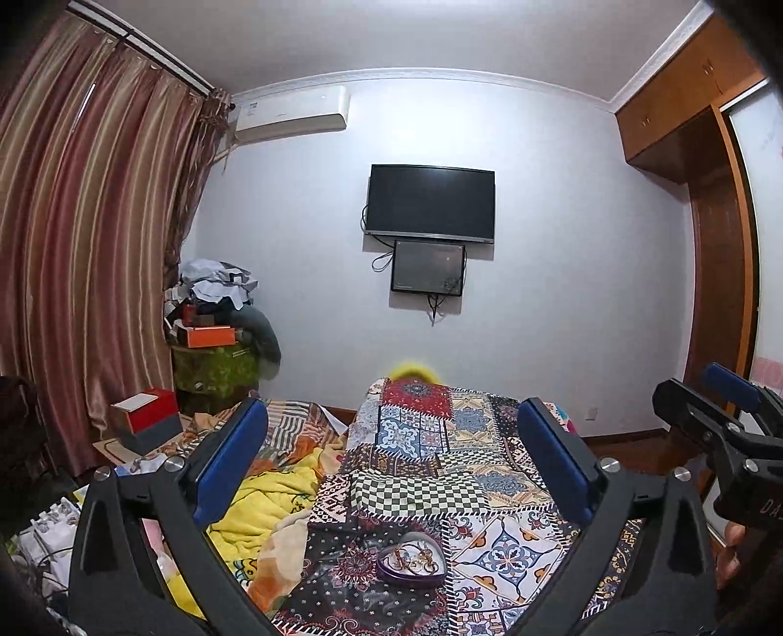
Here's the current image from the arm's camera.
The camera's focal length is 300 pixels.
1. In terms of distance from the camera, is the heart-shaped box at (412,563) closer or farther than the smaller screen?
closer
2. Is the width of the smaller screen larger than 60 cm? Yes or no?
no
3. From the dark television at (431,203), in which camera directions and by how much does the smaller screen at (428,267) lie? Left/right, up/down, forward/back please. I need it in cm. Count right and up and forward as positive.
[-1.9, -36.6, +2.2]
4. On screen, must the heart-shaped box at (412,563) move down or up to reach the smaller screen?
up
